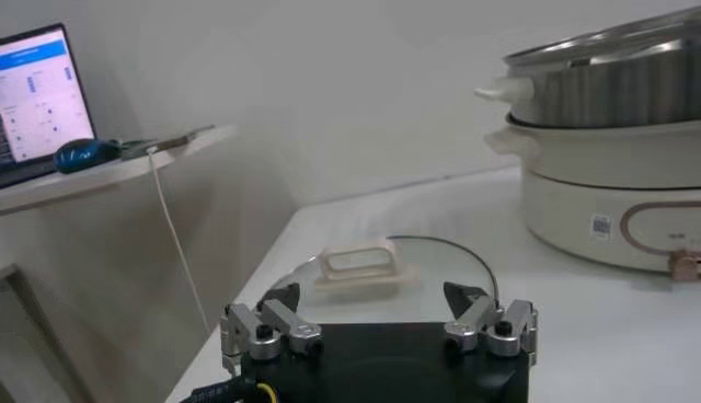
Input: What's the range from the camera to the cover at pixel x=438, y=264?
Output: Roughly 44.8 cm from the viewpoint.
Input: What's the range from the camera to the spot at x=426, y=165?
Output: Roughly 75.0 cm from the viewpoint.
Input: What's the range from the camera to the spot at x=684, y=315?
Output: Roughly 28.9 cm from the viewpoint.
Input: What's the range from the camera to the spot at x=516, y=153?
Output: Roughly 40.5 cm from the viewpoint.
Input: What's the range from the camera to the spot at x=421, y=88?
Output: Roughly 70.0 cm from the viewpoint.
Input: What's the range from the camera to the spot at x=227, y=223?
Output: Roughly 85.1 cm from the viewpoint.
